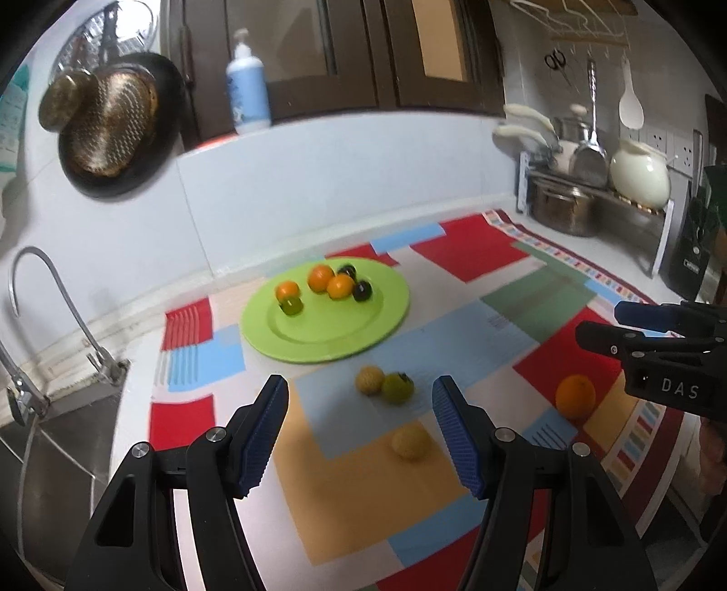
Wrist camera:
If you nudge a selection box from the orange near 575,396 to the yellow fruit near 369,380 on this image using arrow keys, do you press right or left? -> Left.
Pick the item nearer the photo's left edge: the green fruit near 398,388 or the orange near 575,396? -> The green fruit.
